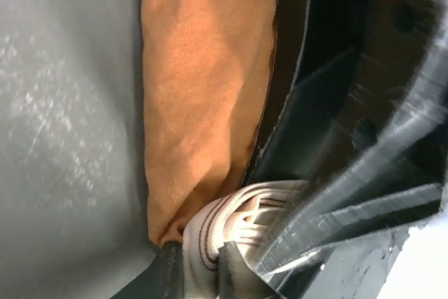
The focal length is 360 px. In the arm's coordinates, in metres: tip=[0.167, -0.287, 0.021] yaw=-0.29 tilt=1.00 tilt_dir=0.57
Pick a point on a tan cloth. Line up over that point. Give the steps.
Tan cloth: pixel (206, 24)
Going straight down, the gripper lands at: (180, 239)
Offset right in the image ~ -0.008 m (measured parallel to the ground, though from here the point appears right of the landing spot)
Offset up in the image ~ 0.082 m
Image right, in the arm's axes = (cos(yaw), sin(yaw)) = (cos(-0.29), sin(-0.29)) = (0.958, -0.286)
Image up, in the arm's axes = (-sin(yaw), cos(yaw)) = (0.286, 0.958)
Move = offset right * image right + offset up * image up = -0.008 * (0.958, -0.286) + 0.082 * (0.286, 0.958) = (0.016, 0.081) m
New position = tip + move = (0.167, -0.287) + (0.016, 0.081) = (0.183, -0.206) m
Distance to move = sqrt(0.016**2 + 0.081**2) = 0.083 m
Lined up before the move (within 0.02 m)? 0.083 >= 0.02, so no
